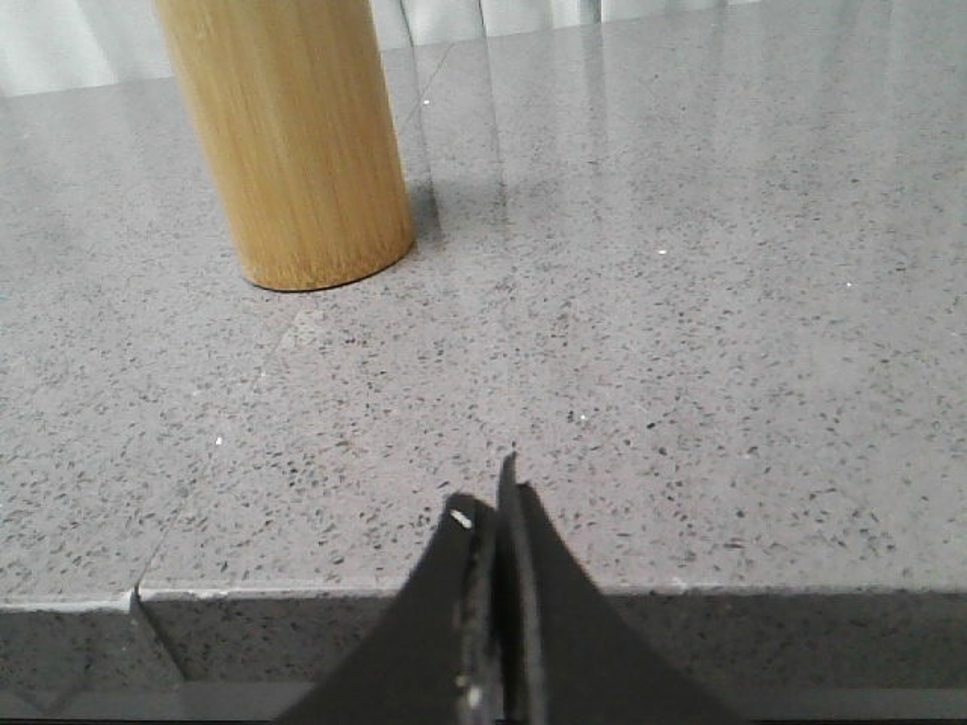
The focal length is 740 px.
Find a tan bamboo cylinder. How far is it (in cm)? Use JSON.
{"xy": [280, 76], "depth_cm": 27.0}
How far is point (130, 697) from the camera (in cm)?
20.6
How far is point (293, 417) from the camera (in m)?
0.244
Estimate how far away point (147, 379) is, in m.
0.277
